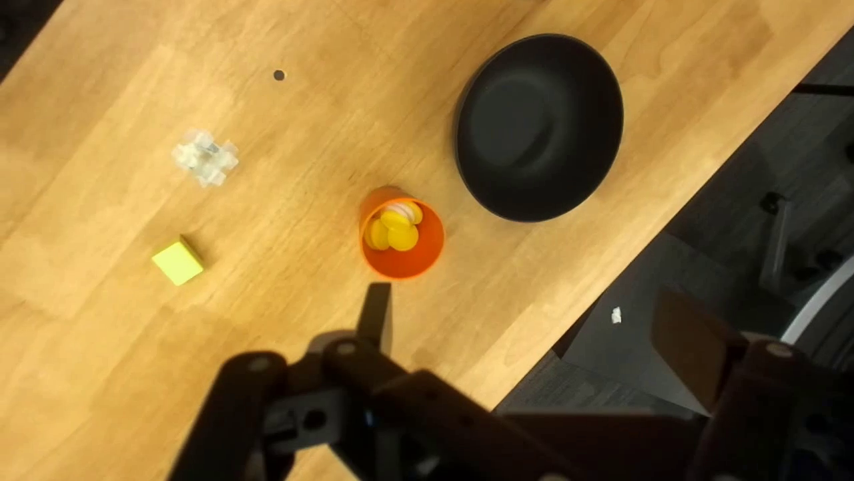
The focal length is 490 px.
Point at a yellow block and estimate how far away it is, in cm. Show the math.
Pixel: (178, 262)
Edge pixels: (166, 247), (191, 279)
Span in pixels = sqrt((191 - 166)**2 + (279 - 247)**2) = 41 px
Real span ~ 3.6 cm
Distance = focal length * real span / span in pixels = 490 * 3.6 / 41 = 43.0 cm
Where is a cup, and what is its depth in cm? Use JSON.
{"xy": [427, 254], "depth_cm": 45.6}
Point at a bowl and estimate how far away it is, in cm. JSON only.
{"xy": [534, 127], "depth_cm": 51.2}
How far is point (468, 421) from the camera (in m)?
0.084
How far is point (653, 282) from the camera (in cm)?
99.4
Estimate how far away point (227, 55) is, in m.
0.419
